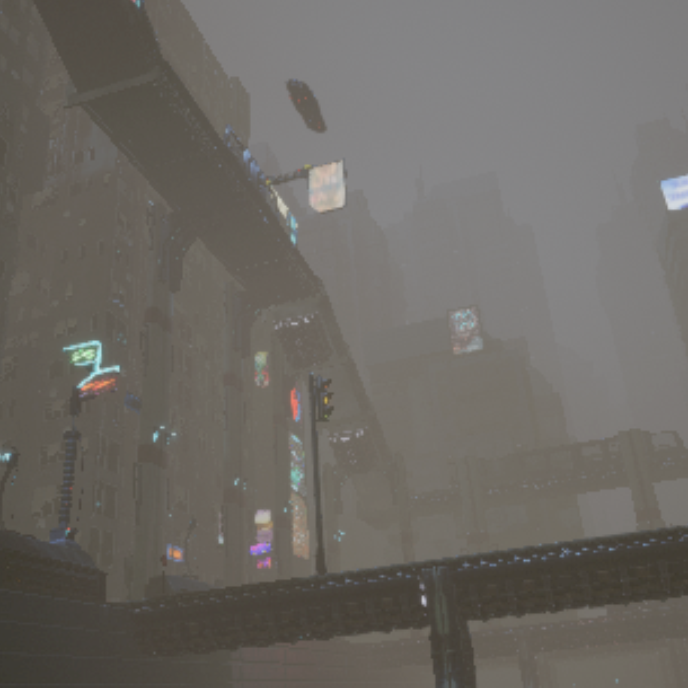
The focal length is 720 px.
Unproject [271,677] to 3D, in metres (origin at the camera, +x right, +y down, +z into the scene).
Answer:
(-4.03, 19.15, 40.45)

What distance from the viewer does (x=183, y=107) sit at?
4143 centimetres

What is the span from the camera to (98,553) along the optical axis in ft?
144

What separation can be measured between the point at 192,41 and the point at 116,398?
4772 centimetres

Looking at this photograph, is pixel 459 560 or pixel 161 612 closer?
pixel 459 560

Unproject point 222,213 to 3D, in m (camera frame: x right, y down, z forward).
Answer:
(-7.99, -8.55, 49.23)

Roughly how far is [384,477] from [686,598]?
31.0 metres

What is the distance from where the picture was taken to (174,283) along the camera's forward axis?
4835 cm

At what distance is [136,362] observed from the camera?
182 ft

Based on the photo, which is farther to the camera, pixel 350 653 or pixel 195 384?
pixel 195 384

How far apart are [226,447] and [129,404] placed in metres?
10.9

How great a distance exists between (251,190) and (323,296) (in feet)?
47.4

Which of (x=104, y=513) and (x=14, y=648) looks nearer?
(x=14, y=648)

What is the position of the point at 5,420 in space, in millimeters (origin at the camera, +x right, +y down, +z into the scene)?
(-21365, 5047, 46889)

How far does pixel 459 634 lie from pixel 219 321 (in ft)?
166

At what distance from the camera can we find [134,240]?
5618 cm

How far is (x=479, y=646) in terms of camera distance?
5685cm

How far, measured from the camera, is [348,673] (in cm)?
5296

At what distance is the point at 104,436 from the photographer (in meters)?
47.3

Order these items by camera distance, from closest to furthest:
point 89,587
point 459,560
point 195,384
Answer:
point 459,560
point 89,587
point 195,384

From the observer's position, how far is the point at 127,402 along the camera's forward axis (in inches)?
1691

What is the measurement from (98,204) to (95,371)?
26505 millimetres

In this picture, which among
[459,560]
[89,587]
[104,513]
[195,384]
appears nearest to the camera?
[459,560]
